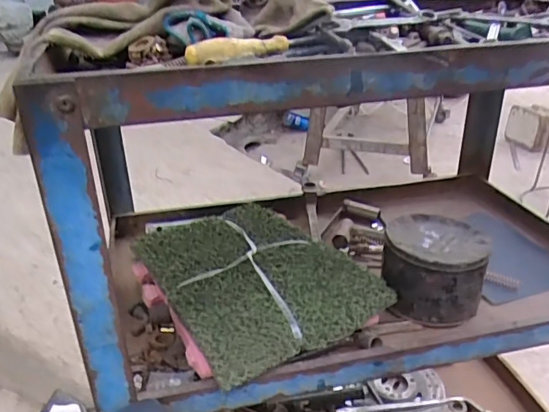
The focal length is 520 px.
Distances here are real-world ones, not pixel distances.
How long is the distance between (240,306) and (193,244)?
0.504 ft

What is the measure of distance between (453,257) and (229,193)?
1.228m

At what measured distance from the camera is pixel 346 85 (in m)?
0.390

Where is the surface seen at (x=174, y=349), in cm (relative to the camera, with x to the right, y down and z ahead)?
(-11.3, 16.2, 57.9)

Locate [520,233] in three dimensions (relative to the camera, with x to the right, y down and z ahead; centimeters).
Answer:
(40.4, 4.6, 84.7)

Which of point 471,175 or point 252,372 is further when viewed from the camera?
point 471,175

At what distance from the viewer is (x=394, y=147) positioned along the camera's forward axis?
6.920 ft

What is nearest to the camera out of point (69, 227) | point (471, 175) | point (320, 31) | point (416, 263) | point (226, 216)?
point (69, 227)

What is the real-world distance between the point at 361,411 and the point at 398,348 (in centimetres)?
35.6

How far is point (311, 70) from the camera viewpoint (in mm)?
384

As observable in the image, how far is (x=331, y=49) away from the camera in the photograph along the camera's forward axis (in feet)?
1.834

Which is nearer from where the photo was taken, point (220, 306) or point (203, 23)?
point (203, 23)

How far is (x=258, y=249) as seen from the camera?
67.4 cm

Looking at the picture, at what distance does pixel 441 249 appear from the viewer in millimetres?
632

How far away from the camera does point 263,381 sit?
1.679 feet

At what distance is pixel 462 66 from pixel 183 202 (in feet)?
4.420

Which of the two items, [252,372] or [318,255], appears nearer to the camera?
[252,372]

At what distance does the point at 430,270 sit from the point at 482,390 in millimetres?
408

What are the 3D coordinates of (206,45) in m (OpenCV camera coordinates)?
(-0.060, -0.143, 0.463)

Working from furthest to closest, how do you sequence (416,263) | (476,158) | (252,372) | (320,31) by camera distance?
1. (476,158)
2. (416,263)
3. (320,31)
4. (252,372)

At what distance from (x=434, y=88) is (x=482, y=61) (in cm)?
4.2

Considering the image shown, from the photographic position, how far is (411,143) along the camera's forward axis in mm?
2016

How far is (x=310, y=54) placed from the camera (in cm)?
57.1
